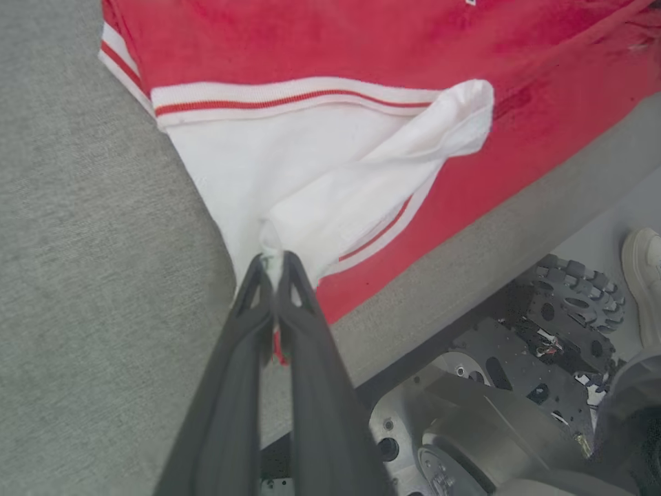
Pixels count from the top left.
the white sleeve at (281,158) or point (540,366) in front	The white sleeve at (281,158)
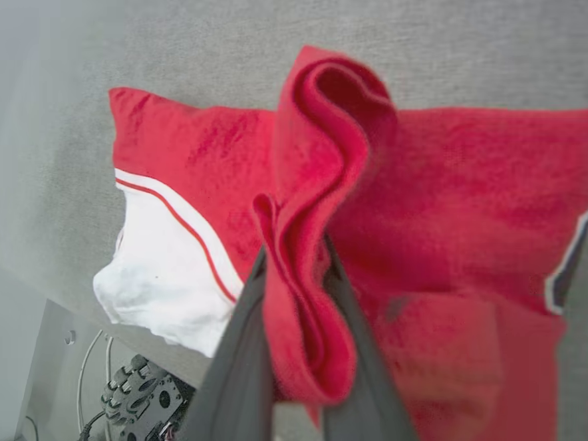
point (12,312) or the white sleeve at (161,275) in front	The white sleeve at (161,275)
